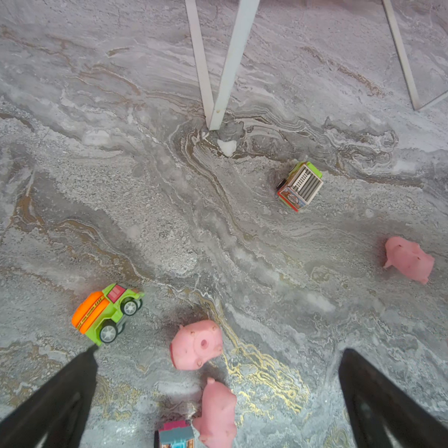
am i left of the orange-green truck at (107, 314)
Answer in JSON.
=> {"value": false}
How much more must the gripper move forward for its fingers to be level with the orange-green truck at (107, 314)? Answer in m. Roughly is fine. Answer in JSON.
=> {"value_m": 0.08}
